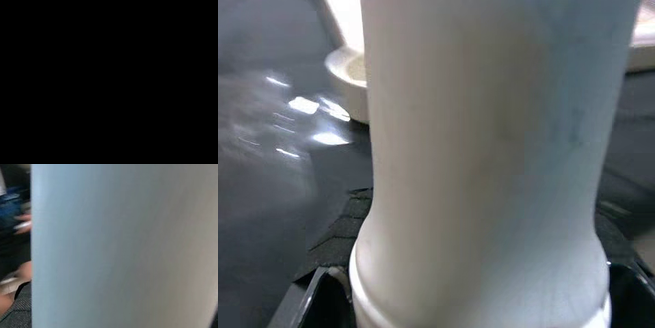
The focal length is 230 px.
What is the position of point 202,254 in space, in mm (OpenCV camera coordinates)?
(20, 2, 51)

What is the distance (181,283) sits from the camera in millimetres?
52

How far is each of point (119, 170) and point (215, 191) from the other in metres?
0.019

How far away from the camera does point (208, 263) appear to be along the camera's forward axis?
5.3cm

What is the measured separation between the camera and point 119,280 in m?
0.049

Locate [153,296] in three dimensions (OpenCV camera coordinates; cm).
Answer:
(1.0, 1.1, 5.1)

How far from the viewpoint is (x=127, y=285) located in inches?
1.95

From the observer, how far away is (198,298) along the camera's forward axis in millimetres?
56

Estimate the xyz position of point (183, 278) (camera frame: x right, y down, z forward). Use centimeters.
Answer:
(1.6, 0.7, 5.2)

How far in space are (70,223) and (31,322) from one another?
0.035 m

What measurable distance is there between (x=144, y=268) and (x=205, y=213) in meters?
0.016

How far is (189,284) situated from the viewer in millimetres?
53

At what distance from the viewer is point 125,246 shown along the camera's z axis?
4.7 centimetres

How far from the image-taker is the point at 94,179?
44 mm

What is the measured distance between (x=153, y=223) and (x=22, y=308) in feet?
0.158

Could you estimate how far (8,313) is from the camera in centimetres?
7.0

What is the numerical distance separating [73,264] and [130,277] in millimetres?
12
